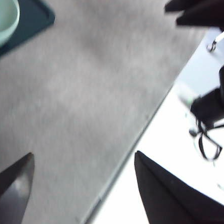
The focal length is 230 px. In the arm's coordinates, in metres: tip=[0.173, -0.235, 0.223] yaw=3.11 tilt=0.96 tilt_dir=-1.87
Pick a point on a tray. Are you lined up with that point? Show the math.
Tray: at (29, 14)
Where the gripper would land if lowered vertically: (28, 208)
Offset right in the image: about -0.044 m
Offset up in the image: about 0.319 m
Image right, in the arm's axes = (cos(yaw), sin(yaw)) = (cos(3.11), sin(3.11)) = (-1.000, 0.032)
Image up, in the arm's axes = (-sin(yaw), cos(yaw)) = (-0.032, -1.000)
Move = offset right * image right + offset up * image up = -0.044 * (-1.000, 0.032) + 0.319 * (-0.032, -1.000) = (0.034, -0.320) m
Goal = tip + move = (0.173, -0.235) + (0.034, -0.320) = (0.207, -0.555) m
Distance to move = sqrt(0.034^2 + (-0.320)^2) = 0.322 m
Lined up (within 0.02 m)? 0.322 >= 0.02, so no
